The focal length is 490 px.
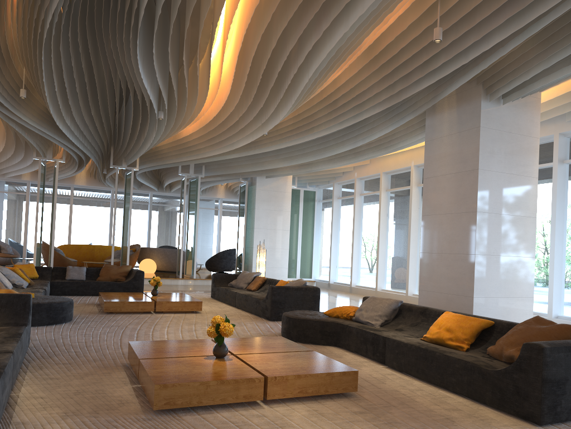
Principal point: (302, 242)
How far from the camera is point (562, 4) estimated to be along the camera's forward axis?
4.62m

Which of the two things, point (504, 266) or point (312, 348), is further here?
point (504, 266)

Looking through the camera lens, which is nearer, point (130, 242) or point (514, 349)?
point (514, 349)

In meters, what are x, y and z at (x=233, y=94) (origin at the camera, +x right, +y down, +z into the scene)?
(-1.33, -2.85, 9.52)

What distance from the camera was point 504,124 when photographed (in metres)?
7.46

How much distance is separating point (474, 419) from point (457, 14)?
4.19 metres

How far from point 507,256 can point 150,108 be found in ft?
28.3

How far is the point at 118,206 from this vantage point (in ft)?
70.1

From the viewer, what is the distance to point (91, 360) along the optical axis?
15.9 ft

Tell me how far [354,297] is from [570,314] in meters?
5.89

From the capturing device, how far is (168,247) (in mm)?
20495

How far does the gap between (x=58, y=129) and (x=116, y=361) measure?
330 inches

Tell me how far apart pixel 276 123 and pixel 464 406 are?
6.55 metres

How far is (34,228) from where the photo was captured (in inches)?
788

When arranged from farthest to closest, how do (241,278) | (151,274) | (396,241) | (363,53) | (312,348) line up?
(151,274) > (396,241) > (241,278) > (363,53) > (312,348)

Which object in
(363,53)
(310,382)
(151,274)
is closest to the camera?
(310,382)

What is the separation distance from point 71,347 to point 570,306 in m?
7.96

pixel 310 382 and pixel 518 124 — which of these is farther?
pixel 518 124

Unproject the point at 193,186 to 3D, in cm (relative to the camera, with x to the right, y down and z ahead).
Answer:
(-353, -183, 1593)

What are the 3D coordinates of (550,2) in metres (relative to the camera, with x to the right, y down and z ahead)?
(2.27, -2.20, 4.53)

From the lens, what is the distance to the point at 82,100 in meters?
9.65

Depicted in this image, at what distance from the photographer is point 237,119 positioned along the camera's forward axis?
9916mm

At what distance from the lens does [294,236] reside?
17043 millimetres
